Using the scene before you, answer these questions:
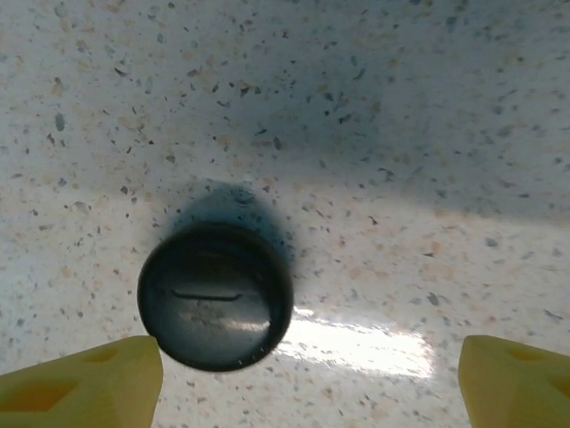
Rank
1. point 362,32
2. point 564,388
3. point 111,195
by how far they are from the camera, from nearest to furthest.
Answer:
1. point 564,388
2. point 362,32
3. point 111,195

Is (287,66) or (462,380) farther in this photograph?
(287,66)

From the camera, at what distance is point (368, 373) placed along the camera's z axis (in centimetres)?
14.4

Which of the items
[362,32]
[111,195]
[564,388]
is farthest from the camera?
[111,195]

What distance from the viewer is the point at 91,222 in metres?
0.141

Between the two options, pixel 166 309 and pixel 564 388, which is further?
pixel 166 309

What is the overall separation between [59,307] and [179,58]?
0.328 feet

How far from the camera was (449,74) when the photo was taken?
0.116 meters

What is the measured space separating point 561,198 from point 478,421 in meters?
0.076

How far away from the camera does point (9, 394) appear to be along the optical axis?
0.071 m

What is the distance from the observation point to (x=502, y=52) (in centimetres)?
11.3

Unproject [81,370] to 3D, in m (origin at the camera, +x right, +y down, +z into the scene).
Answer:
(-0.037, 0.029, 0.076)

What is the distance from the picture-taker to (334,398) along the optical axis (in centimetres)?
14.8

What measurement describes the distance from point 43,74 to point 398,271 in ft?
0.429

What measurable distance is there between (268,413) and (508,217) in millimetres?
110

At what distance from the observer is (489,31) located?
0.112 meters

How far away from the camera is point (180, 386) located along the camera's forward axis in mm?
154

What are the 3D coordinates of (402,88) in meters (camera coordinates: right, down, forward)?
(0.035, -0.038, 0.118)

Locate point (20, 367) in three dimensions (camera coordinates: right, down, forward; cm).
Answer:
(-10.2, 5.9, 16.0)

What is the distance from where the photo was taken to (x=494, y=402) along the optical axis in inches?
3.01

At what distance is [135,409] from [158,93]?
8.9 centimetres

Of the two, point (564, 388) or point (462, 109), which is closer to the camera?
point (564, 388)

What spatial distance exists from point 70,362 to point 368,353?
0.097 meters
